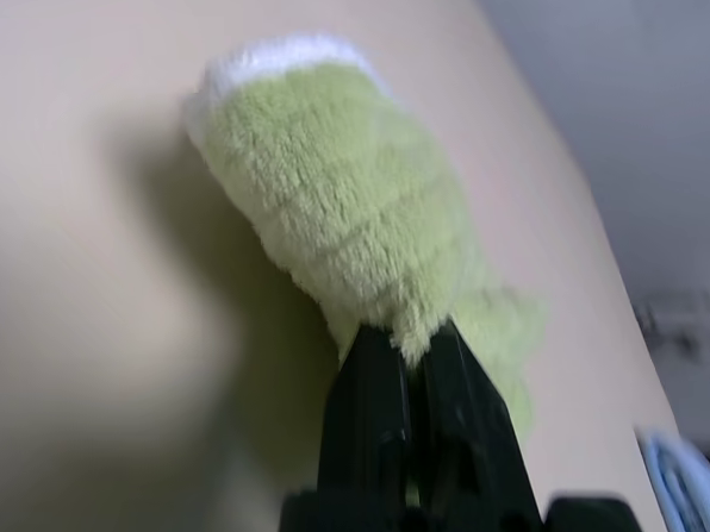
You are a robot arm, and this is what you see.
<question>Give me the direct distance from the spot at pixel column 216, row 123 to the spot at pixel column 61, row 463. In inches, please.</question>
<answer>Just about 3.0 in.</answer>
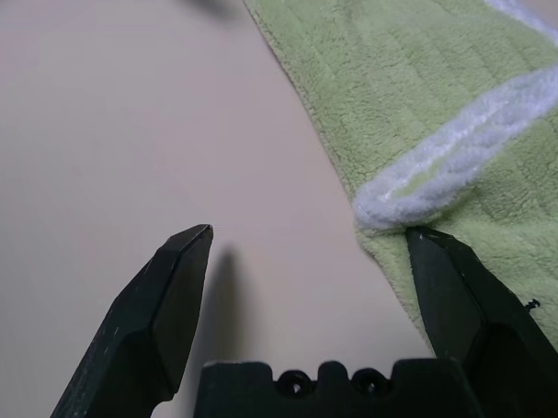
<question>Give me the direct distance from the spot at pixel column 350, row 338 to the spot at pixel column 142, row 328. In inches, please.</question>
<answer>Just about 3.3 in.</answer>
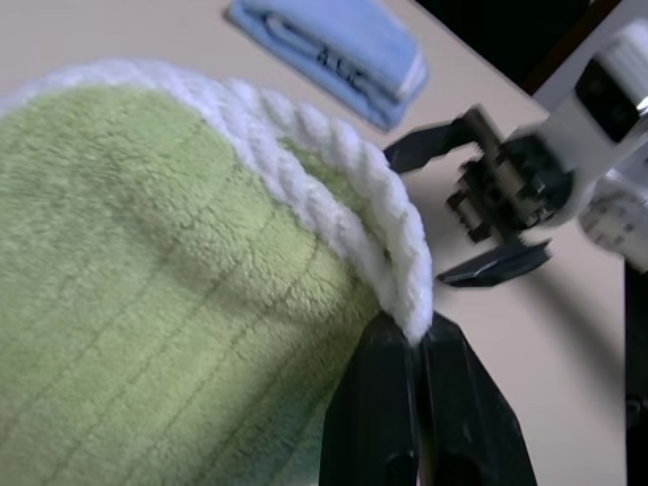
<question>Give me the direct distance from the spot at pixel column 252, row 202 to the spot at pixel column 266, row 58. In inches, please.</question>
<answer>Just about 13.3 in.</answer>
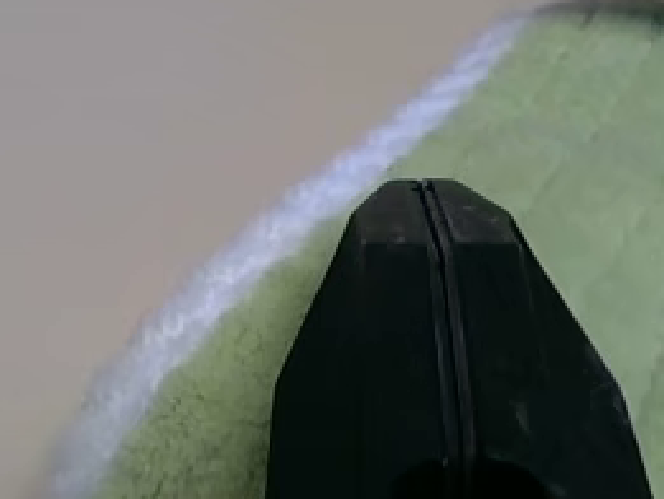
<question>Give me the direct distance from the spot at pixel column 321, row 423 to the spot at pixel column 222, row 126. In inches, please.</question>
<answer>Just about 5.7 in.</answer>
